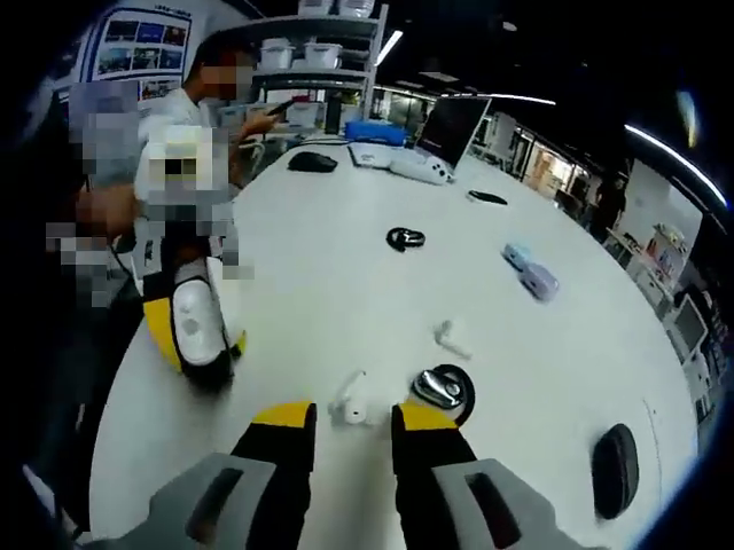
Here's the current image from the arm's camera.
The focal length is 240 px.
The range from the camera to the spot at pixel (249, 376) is 0.129 m.
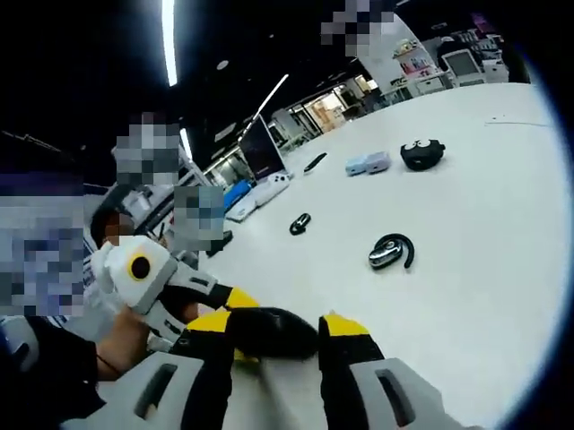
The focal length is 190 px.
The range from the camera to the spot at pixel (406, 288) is 0.114 m.
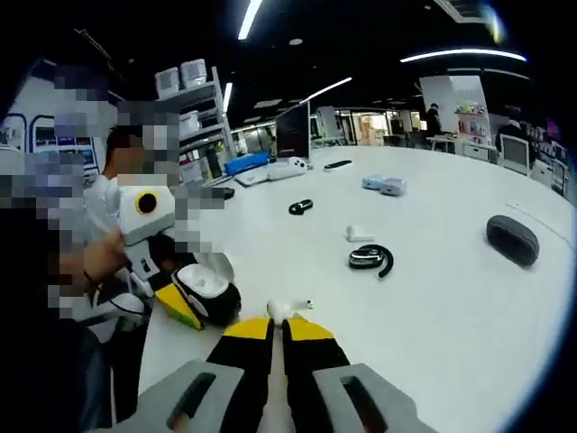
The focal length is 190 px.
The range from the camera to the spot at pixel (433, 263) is 0.135 m.
